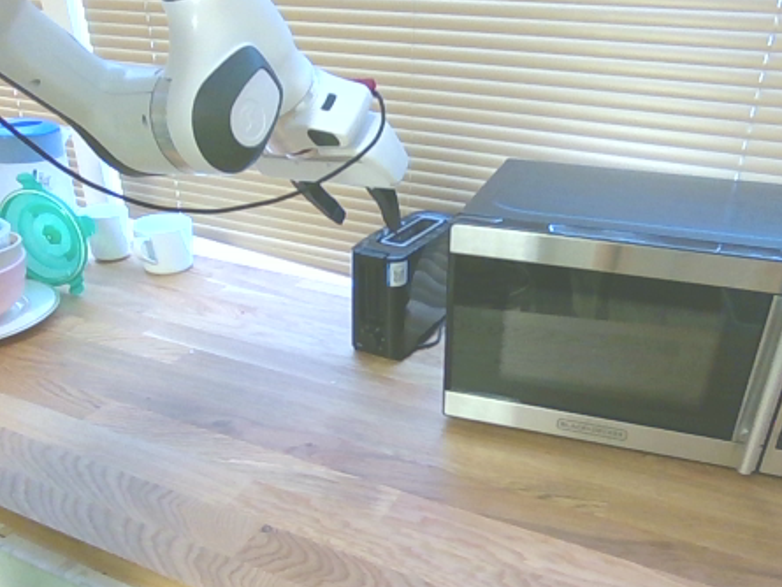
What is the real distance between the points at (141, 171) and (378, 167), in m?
0.229
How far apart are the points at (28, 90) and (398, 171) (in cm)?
33.5
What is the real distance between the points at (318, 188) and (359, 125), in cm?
17.5
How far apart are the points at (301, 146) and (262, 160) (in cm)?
11.6
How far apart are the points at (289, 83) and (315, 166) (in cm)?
12.1
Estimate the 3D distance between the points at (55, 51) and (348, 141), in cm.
25.4
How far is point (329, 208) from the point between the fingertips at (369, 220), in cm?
5.2
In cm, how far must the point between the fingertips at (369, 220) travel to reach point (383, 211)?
6.1
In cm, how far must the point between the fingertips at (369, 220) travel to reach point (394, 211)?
6.2
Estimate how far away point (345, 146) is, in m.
0.687
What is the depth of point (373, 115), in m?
0.691
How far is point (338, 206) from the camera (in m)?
0.871
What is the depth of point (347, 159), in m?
0.725
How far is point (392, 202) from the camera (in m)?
0.803
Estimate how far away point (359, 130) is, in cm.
67.1
